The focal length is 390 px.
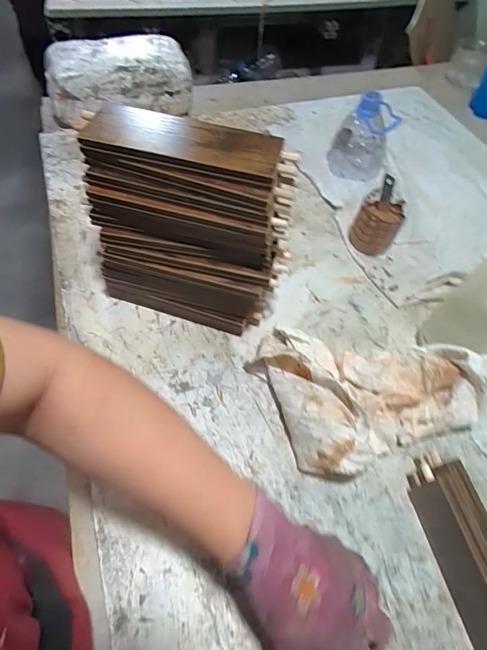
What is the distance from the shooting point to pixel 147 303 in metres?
0.510

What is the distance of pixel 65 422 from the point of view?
261 mm

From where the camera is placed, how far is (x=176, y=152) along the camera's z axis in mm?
355

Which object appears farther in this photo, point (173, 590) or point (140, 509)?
point (140, 509)

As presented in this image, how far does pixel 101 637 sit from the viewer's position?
0.332 meters

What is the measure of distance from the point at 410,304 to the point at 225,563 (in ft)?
1.387

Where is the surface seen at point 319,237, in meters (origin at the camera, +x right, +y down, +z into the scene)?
(0.120, -0.139, 0.622)

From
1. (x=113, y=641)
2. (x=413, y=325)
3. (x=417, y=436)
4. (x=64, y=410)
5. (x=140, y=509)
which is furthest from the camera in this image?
(x=413, y=325)

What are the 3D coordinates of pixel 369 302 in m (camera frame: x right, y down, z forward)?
(0.178, -0.032, 0.552)

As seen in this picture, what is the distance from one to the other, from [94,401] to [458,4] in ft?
5.629

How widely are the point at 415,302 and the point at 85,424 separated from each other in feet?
1.513

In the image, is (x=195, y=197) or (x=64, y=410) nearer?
(x=64, y=410)

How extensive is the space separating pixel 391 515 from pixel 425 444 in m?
0.090

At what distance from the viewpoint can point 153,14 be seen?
1.307m

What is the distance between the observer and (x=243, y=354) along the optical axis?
0.493 meters

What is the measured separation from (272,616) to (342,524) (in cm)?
14.7

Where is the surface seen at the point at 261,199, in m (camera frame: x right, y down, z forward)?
(0.016, -0.113, 0.354)

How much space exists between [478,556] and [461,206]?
1.705 feet

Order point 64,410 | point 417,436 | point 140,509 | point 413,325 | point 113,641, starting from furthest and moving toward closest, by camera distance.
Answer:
point 413,325 > point 417,436 > point 140,509 > point 113,641 > point 64,410

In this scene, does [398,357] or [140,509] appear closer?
[140,509]

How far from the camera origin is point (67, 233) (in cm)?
59.4

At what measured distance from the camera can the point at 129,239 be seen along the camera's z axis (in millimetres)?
429

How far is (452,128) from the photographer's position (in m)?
0.805
